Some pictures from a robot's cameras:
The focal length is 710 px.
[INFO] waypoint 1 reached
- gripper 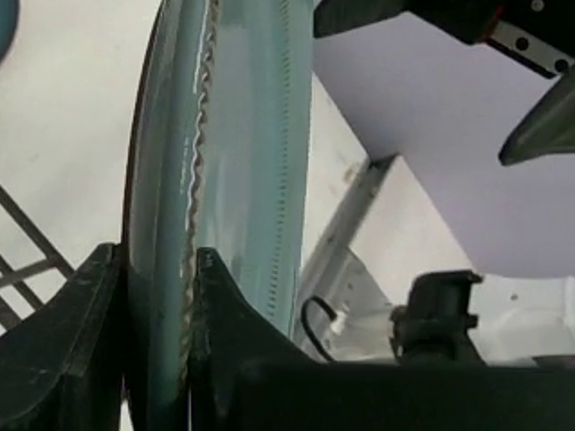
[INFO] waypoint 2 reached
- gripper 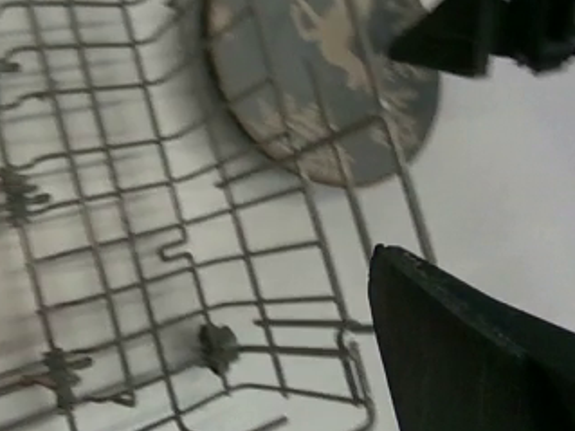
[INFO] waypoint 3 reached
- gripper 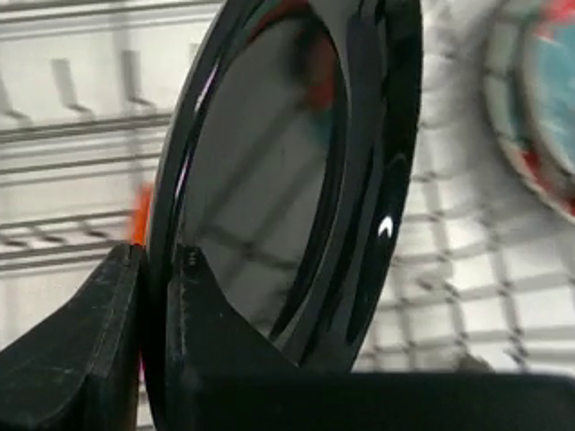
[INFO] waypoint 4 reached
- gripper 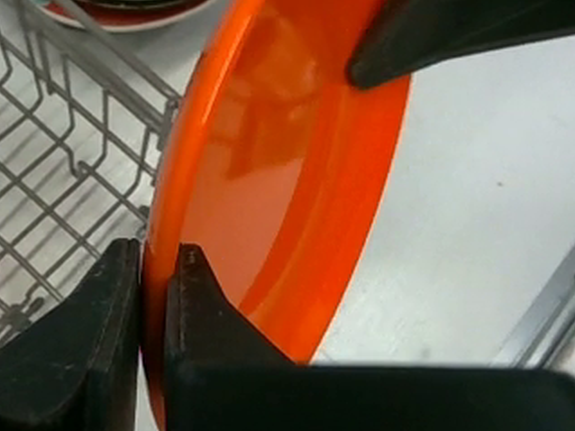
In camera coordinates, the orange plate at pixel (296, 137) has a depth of 0.221 m.
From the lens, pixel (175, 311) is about 0.104 m away.
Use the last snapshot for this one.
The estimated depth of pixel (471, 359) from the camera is 0.546 m.
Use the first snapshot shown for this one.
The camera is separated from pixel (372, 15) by 0.320 m.
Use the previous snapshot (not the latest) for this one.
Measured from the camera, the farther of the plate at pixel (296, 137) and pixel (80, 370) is the plate at pixel (296, 137).
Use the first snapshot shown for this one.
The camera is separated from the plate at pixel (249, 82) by 0.231 m.
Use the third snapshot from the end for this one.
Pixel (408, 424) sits 0.131 m from the camera.
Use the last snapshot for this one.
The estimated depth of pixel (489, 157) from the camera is 0.581 m.
